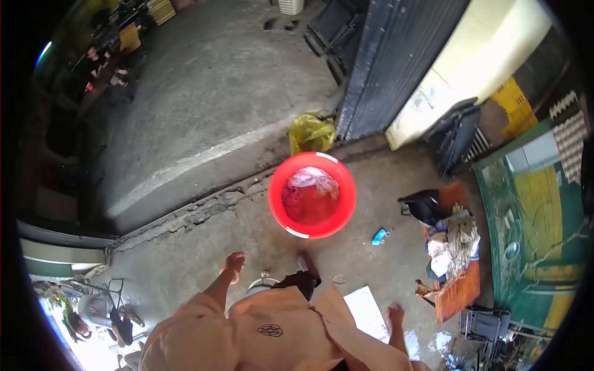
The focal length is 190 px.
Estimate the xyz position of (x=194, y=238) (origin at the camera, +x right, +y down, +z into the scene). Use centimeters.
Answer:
(-83.9, 42.8, 120.6)

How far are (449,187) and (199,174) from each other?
5.537ft

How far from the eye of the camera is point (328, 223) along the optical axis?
109.9 cm

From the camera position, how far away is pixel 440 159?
1.218m

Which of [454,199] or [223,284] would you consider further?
[454,199]

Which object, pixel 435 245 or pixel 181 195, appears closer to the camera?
pixel 435 245

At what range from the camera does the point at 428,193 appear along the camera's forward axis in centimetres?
92.9

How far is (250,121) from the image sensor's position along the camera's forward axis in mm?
1295

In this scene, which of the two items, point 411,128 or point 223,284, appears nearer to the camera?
point 223,284

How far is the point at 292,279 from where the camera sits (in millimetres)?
836

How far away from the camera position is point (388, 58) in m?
0.598

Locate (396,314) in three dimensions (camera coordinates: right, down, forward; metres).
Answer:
(0.351, 0.521, 0.549)

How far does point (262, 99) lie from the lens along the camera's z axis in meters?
1.334

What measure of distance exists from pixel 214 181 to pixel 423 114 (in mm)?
1448

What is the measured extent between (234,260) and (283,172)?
0.705 m

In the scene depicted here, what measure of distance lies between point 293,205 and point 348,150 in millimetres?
580

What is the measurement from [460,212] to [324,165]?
3.095ft

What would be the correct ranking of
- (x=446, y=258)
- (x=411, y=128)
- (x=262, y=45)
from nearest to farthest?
(x=446, y=258) → (x=411, y=128) → (x=262, y=45)

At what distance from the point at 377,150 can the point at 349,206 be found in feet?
1.888

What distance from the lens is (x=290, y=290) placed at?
0.485 m

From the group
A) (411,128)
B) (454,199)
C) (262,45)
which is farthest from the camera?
(262,45)

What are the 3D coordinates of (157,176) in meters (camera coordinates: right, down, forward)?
(-1.174, -0.041, 1.166)

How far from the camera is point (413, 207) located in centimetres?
99.2
